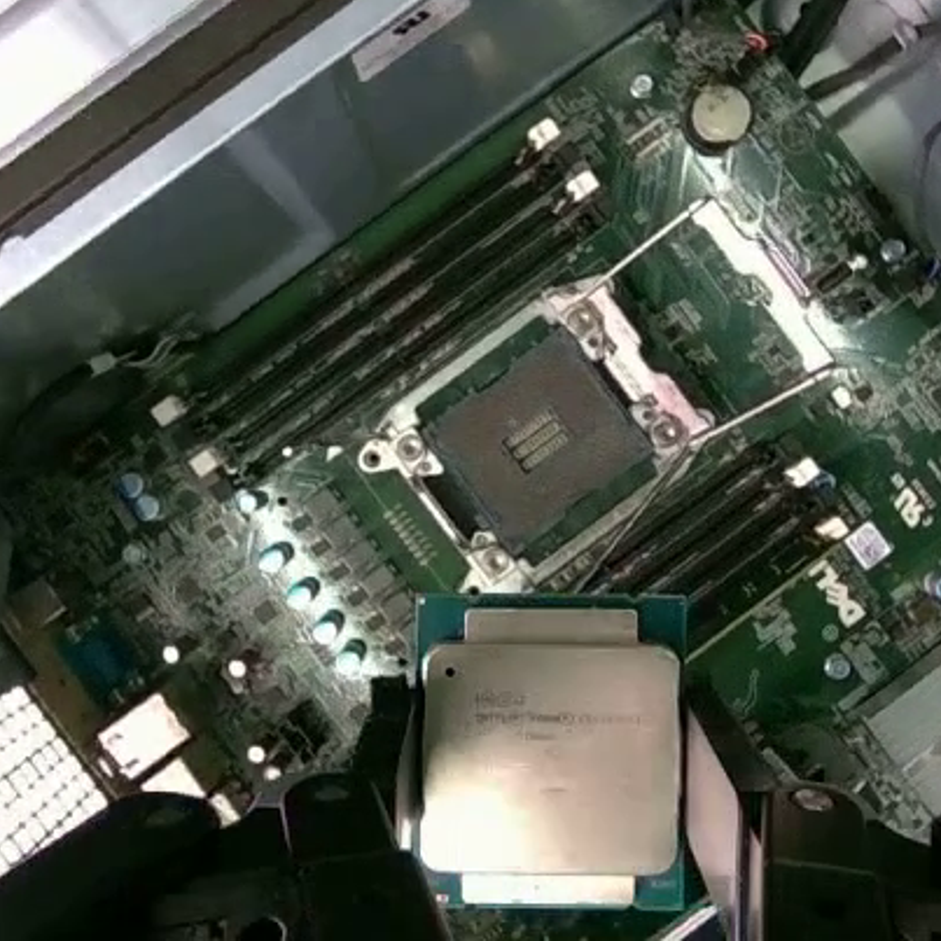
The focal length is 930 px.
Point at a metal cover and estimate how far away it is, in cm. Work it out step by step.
Pixel: (552, 741)
Endpoints: (551, 645), (551, 874)
Apparent span = 874 - 645 = 229 px
Physical span ≈ 3.6 cm
Depth = focal length · physical span / apparent span = 930 · 3.6 / 229 = 14.6 cm
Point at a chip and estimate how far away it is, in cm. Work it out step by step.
Pixel: (545, 437)
Endpoints: (446, 509), (610, 388)
Apparent span = √((610 - 446)² + (509 - 388)²) = 204 px
Physical span ≈ 6.6 cm
Depth = focal length · physical span / apparent span = 930 · 6.6 / 204 = 30.1 cm
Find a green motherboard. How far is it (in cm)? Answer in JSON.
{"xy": [624, 358], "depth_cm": 29.8}
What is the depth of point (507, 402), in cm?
30.3
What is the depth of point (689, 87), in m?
0.305
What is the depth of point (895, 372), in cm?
31.0
